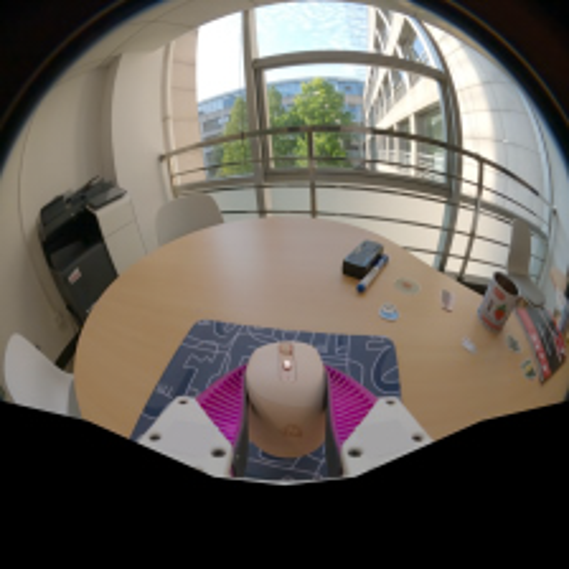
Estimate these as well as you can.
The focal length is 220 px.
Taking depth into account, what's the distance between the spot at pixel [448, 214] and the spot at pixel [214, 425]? about 1.9 meters
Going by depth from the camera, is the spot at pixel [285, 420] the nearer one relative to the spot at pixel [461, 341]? yep
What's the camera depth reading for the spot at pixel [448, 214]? about 1.3 meters
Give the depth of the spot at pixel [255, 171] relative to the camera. about 1.6 meters
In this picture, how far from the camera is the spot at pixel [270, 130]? about 1.3 meters
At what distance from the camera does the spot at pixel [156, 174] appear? about 1.6 meters
